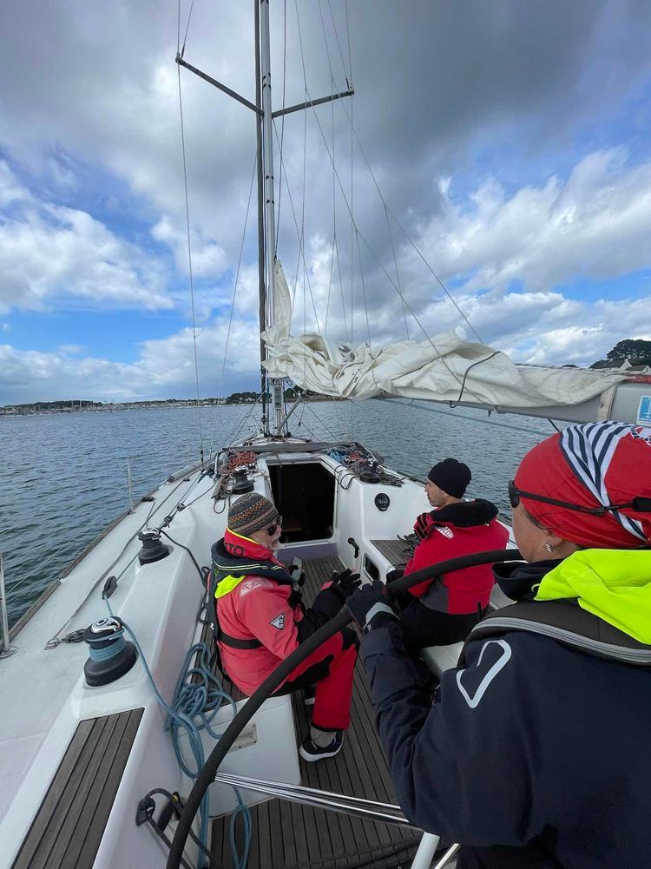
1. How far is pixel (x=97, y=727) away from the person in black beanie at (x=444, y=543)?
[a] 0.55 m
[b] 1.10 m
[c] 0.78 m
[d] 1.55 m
[d] 1.55 m
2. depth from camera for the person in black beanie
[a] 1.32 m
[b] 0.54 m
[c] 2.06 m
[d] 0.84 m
[c] 2.06 m
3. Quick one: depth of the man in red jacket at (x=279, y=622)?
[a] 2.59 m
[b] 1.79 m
[b] 1.79 m
